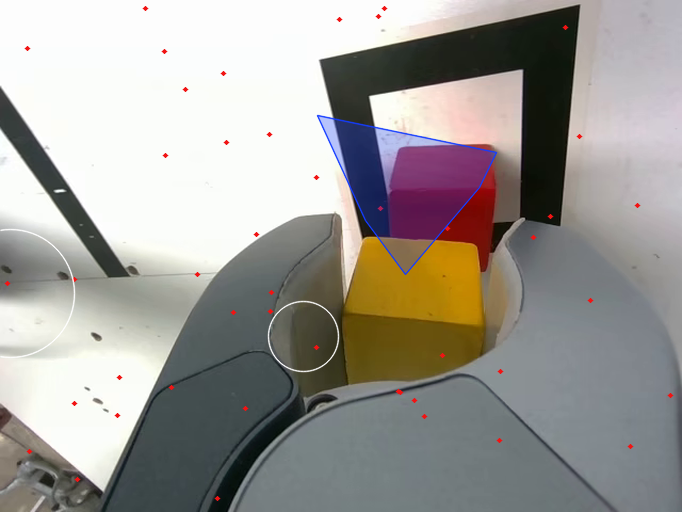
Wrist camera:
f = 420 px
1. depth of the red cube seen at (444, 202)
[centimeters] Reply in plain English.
The distance between the lens and the red cube seen at (444, 202) is 15.6 cm.
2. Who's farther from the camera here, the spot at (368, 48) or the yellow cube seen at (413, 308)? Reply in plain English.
Seen from the camera, of the spot at (368, 48) and the yellow cube seen at (413, 308) the further one is the spot at (368, 48).
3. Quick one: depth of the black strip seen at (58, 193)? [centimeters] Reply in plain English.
Relative to the camera, the black strip seen at (58, 193) sits at a depth of 25.2 cm.
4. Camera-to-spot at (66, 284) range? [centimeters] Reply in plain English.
The spot at (66, 284) sits 30.8 cm from the camera.
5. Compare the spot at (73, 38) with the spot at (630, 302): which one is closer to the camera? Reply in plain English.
Looking at the spot at (73, 38) and the spot at (630, 302), the camera sits closer to the spot at (630, 302).
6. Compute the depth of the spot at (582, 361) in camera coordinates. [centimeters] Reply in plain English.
The camera is separated from the spot at (582, 361) by 6.3 cm.
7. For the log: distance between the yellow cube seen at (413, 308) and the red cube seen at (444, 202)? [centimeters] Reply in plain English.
distance from the yellow cube seen at (413, 308) to the red cube seen at (444, 202) is roughly 5.8 cm
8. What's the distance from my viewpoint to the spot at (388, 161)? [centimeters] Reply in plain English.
The distance between the lens and the spot at (388, 161) is 19.5 cm.
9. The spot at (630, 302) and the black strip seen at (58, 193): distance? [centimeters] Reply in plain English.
The vector from the spot at (630, 302) to the black strip seen at (58, 193) has a length of 29.0 cm.
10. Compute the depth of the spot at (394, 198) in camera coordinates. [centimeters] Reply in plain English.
Relative to the camera, the spot at (394, 198) sits at a depth of 16.0 cm.
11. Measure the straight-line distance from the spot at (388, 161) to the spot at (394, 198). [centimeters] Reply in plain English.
The spot at (394, 198) lies at a distance from the spot at (388, 161) of about 4.2 cm.
